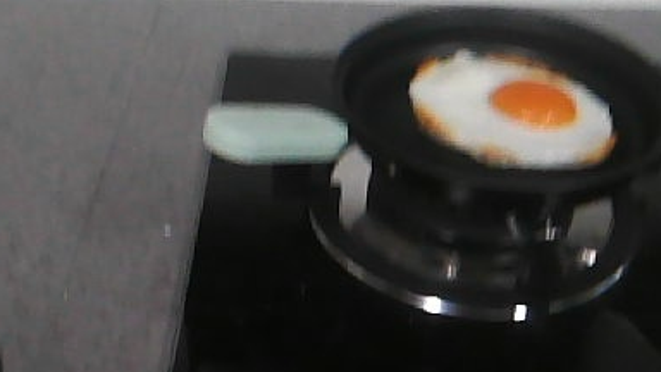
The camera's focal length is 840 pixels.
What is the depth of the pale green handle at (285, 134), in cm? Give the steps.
True span ≈ 6.1 cm
Opposite edges: (203, 134), (346, 134)
Span in the image = 346 − 203 = 143 px
Distance from the camera = focal length × true span / span in the image = 840 × 6.1 / 143 = 35.8 cm
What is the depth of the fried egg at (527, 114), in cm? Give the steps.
True span ≈ 9.6 cm
Opposite edges: (411, 100), (611, 124)
Span in the image = √((611 − 411)² + (124 − 100)²) = 201 px
Distance from the camera = focal length × true span / span in the image = 840 × 9.6 / 201 = 40.1 cm
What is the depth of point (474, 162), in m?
0.380
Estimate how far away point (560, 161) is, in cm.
38.3
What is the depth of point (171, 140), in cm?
51.7
